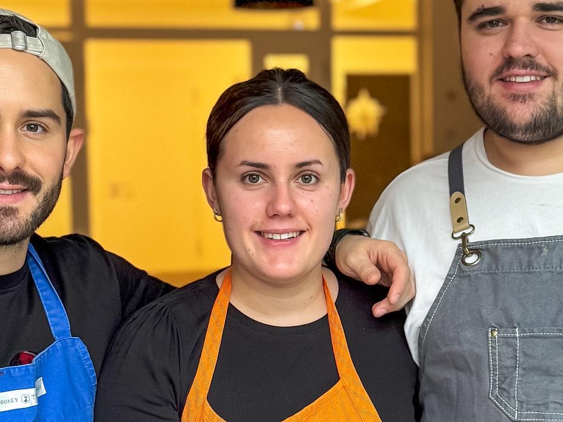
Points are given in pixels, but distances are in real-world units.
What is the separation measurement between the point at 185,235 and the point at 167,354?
8.89 metres

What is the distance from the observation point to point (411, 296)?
1.62m

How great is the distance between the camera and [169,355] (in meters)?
1.52

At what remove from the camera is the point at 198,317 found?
5.12 feet

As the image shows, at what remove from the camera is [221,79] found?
33.3ft

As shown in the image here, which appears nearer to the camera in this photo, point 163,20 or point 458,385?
point 458,385

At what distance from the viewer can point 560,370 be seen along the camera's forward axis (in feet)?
4.89

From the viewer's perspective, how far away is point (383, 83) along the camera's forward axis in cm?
961

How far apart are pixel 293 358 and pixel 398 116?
826 centimetres

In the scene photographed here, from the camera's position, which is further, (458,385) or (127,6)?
(127,6)

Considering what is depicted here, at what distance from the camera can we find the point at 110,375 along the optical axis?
1535 mm

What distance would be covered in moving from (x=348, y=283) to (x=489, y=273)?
24 centimetres

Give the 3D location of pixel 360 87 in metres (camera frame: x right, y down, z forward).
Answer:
(0.75, -1.18, 9.59)

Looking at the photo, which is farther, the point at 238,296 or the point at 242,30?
the point at 242,30

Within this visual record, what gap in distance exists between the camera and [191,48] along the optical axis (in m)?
10.2

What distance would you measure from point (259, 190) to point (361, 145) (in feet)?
26.6

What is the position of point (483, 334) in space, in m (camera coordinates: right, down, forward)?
(0.31, 0.19, 1.55)

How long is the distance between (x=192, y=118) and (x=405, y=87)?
2.22m

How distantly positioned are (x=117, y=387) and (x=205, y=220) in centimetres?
897

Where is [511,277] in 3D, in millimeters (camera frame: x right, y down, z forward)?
(359, 103, 1560)

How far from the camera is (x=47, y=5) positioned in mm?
8817
